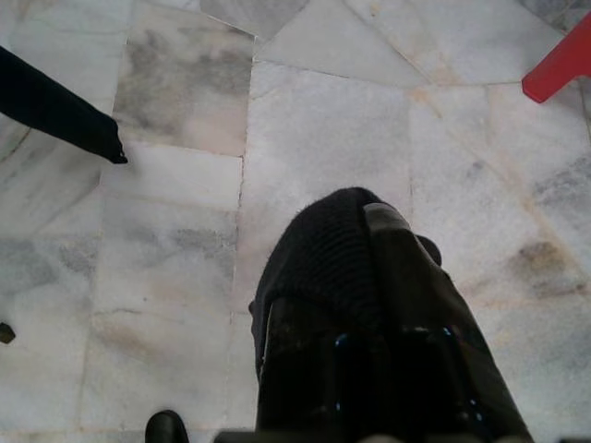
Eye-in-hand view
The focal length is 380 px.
The spot at pixel column 95, row 81 or the spot at pixel column 491, row 86: which one is farther away from the camera?
Answer: That would be the spot at pixel column 95, row 81.
What distance is the spot at pixel column 181, row 48 from the camera at?
Answer: Approximately 84.7 cm.
Please estimate how far the spot at pixel column 111, row 332 lies from the spot at pixel column 529, row 391.
Answer: 72.7 cm
How far does the camera sit from the spot at pixel column 254, row 110?
Answer: Roughly 77.9 cm.
Please report the distance between the lens and the spot at pixel column 30, row 311.
Answer: 71.7 cm, roughly.
Tell me the distance between the camera and the spot at pixel column 111, row 332.
Answer: Approximately 68.4 cm.
